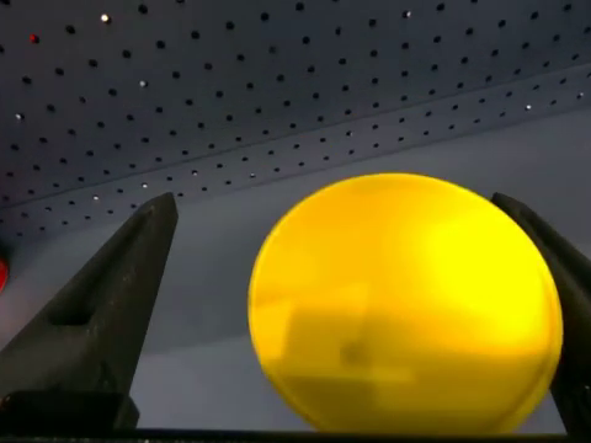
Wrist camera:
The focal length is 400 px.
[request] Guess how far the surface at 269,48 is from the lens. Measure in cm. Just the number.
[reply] 31.7
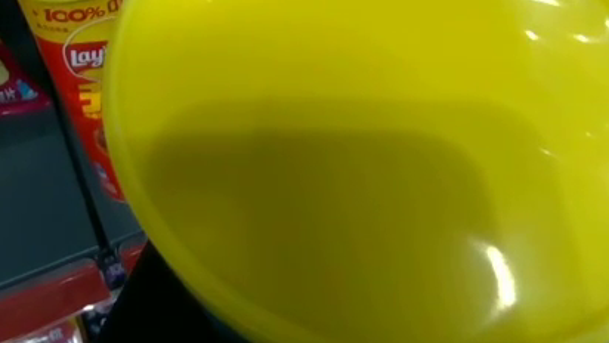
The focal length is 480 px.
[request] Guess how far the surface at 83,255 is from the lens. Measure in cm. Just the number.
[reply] 36.7
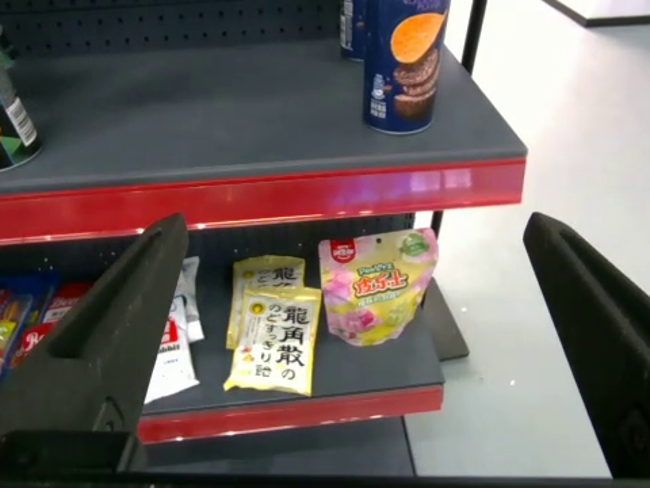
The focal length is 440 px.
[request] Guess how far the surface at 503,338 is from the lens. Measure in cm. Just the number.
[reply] 137.7
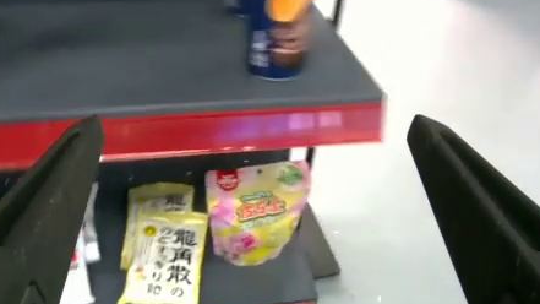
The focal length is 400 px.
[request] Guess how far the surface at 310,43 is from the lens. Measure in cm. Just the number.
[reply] 50.4
